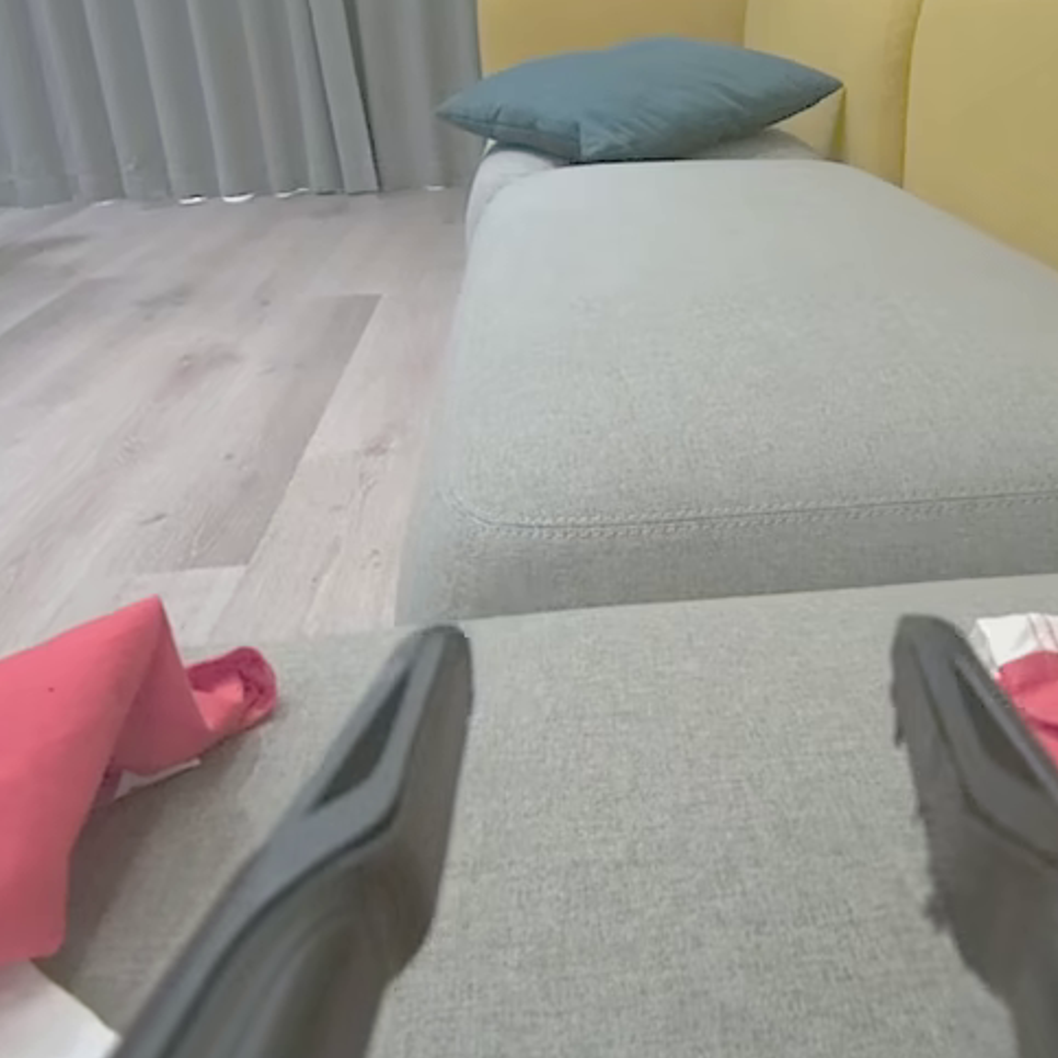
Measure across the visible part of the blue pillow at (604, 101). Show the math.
Real size ≈ 64.4 cm
Endpoints: (439, 111), (837, 88)
Size in pixels = √((837 - 439)² + (111 - 88)²) = 399 px
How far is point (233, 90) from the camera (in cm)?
330.8
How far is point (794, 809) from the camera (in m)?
0.29
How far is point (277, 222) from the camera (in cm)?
305.0
